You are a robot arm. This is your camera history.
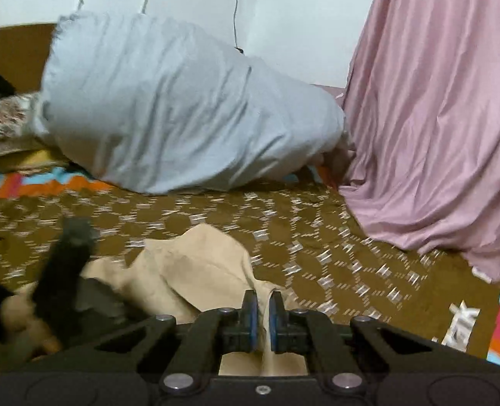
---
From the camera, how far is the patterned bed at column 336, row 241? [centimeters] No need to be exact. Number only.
64
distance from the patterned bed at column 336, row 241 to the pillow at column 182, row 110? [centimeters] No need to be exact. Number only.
51
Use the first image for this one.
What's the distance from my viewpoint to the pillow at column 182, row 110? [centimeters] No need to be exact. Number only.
71
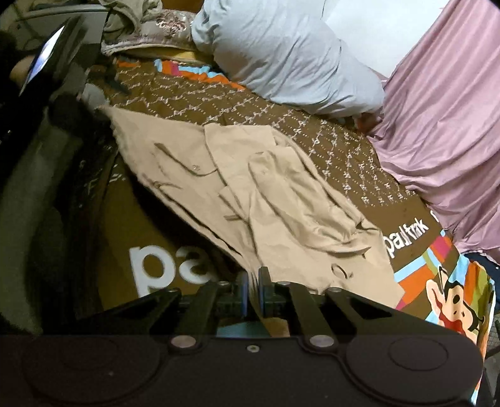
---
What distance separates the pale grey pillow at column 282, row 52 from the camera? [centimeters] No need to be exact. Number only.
80
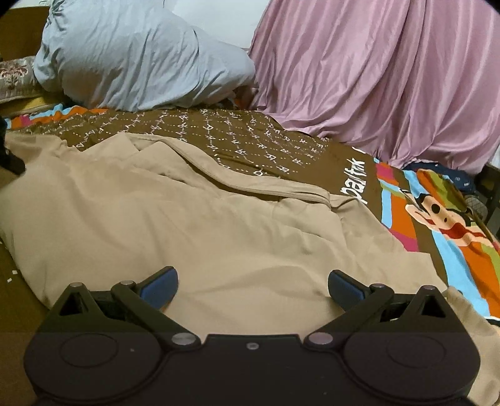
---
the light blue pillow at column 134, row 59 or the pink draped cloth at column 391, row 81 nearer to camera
light blue pillow
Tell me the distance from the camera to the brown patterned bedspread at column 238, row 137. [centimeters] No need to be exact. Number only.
63
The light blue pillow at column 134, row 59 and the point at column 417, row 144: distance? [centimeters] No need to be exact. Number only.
142
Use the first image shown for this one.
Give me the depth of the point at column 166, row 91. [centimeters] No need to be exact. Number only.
68
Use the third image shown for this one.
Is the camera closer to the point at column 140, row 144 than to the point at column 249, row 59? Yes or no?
yes
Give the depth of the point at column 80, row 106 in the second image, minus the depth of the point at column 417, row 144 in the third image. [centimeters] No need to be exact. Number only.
-81
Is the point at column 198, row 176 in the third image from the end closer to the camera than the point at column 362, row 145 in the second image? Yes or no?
yes
